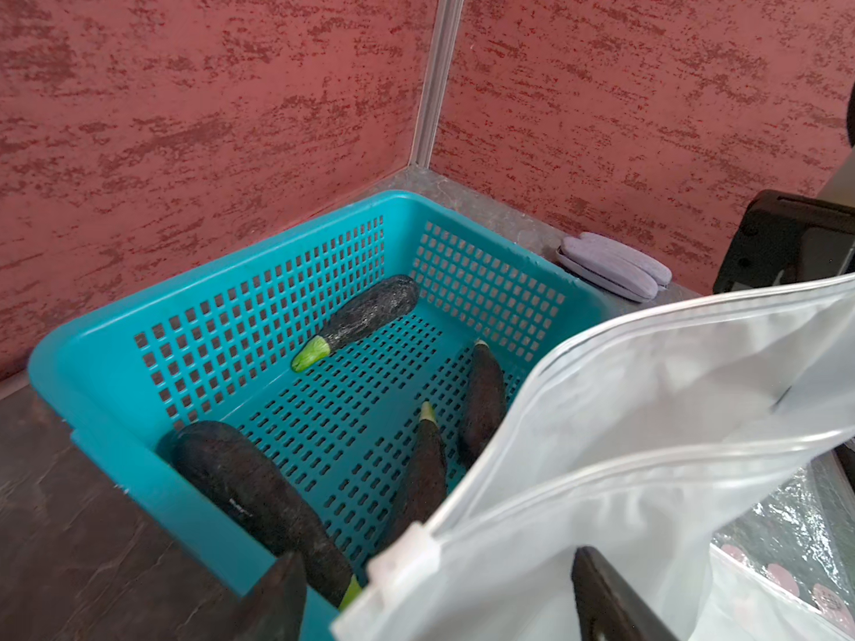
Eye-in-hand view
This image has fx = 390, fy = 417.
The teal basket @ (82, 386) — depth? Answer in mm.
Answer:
199
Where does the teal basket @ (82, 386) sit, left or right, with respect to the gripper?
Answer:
left
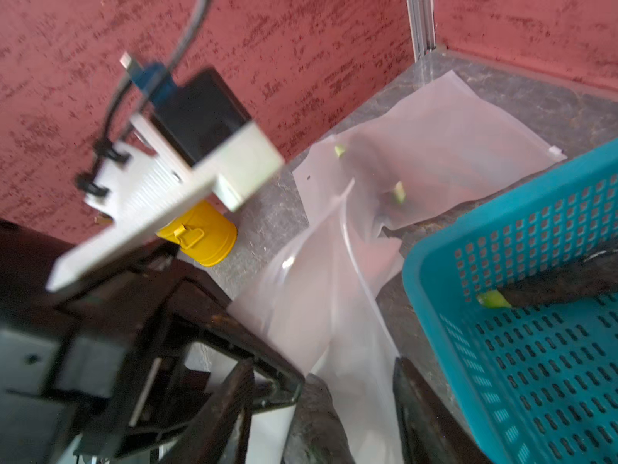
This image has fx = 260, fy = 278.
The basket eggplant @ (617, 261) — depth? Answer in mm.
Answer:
214
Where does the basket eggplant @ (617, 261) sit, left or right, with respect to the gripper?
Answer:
right
